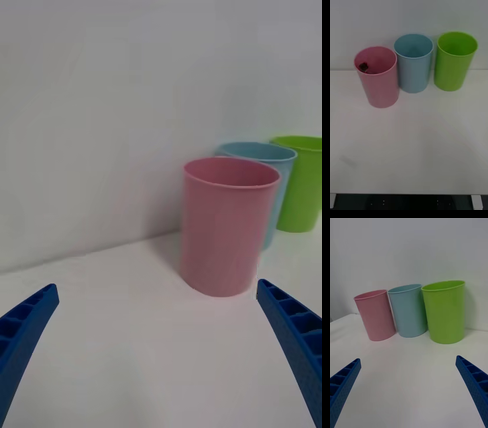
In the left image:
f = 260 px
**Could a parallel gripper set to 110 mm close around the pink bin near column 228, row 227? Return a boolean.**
false

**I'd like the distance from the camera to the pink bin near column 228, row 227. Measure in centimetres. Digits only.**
41.6

